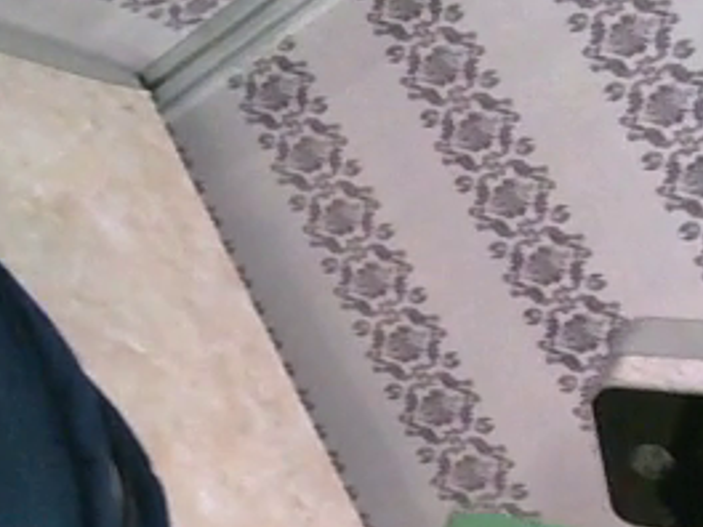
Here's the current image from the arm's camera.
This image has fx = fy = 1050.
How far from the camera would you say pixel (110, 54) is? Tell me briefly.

Looks like 87.5 centimetres.

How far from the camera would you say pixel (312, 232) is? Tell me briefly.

Looks like 90.3 centimetres.

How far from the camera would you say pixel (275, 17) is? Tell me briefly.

Looks like 90.5 centimetres.

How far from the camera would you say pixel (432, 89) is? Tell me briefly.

Looks like 86.6 centimetres.

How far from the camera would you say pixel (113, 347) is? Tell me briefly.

Looks like 63.7 centimetres.

